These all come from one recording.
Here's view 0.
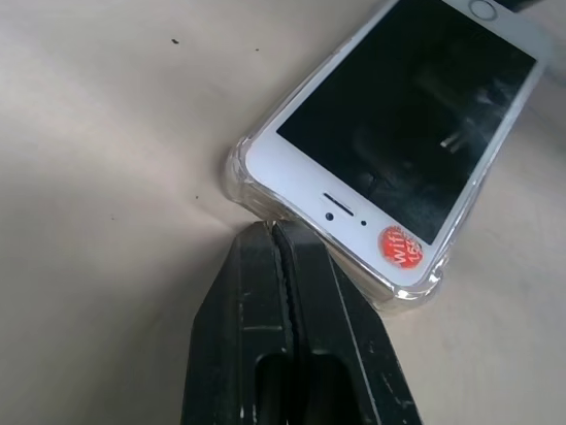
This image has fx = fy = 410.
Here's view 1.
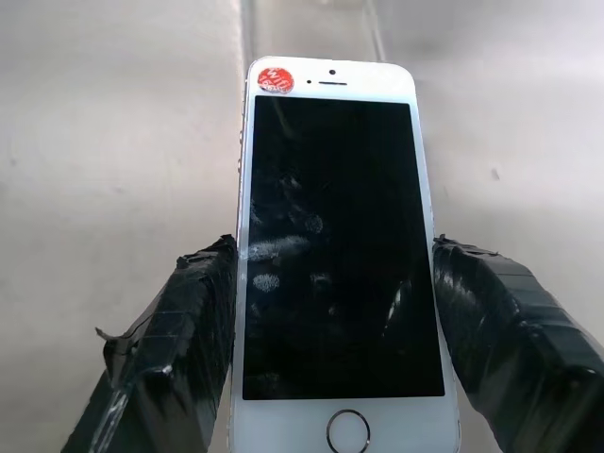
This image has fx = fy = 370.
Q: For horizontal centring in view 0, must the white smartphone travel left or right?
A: left
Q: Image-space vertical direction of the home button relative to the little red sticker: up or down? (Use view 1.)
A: down
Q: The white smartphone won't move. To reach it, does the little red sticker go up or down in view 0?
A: up
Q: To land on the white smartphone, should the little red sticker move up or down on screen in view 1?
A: down
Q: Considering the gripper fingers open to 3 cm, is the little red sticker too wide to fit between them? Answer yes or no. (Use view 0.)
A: no
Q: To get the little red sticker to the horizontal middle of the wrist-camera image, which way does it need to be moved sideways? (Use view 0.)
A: left
